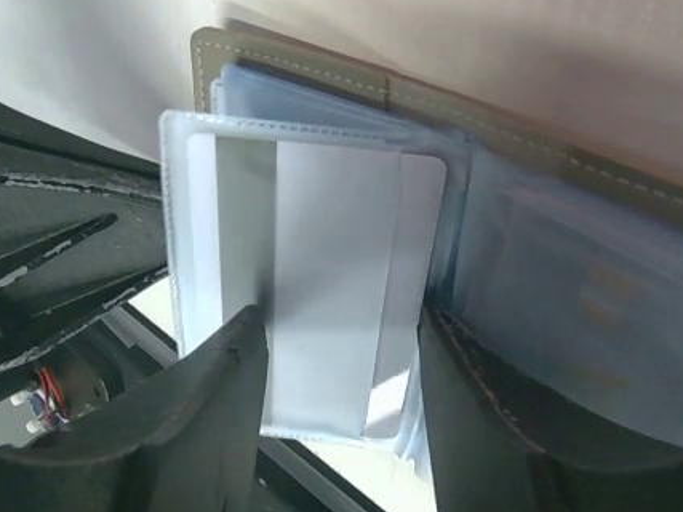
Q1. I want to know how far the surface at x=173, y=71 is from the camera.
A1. About 7.6 inches

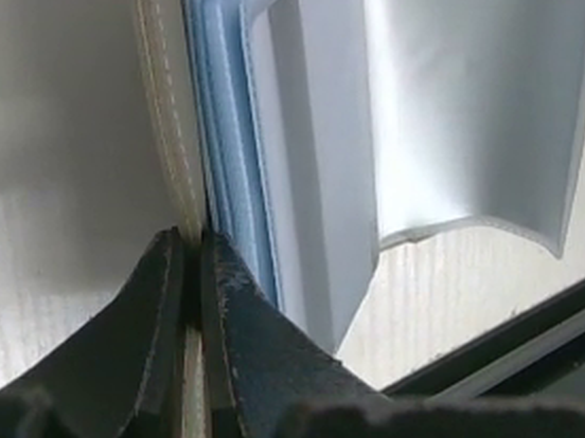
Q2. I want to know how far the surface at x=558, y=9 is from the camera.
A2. About 7.1 inches

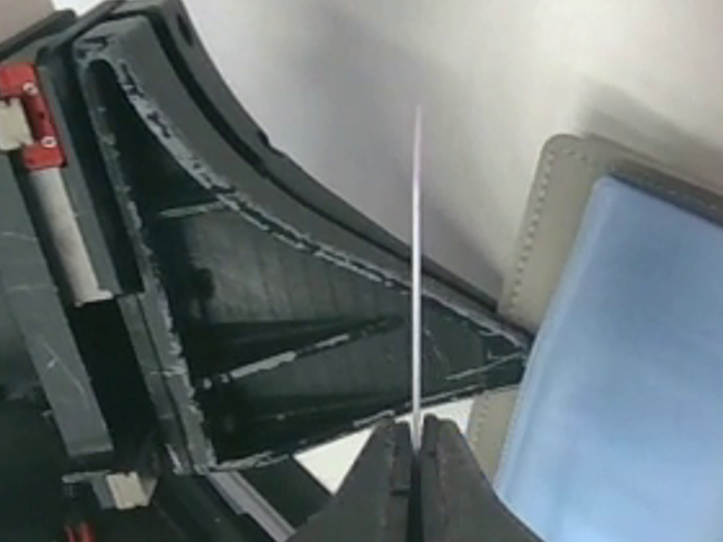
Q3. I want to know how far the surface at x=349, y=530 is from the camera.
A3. About 3.9 inches

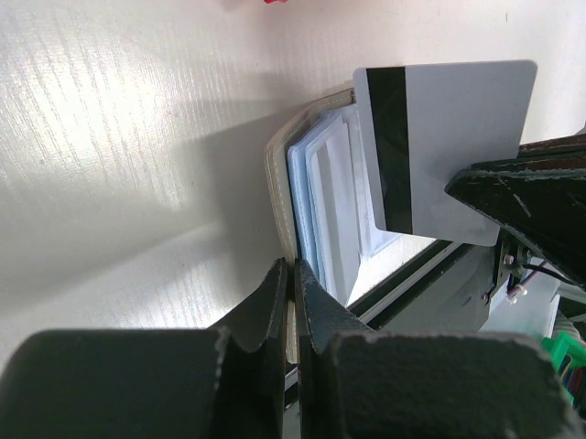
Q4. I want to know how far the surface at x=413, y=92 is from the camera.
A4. About 4.9 inches

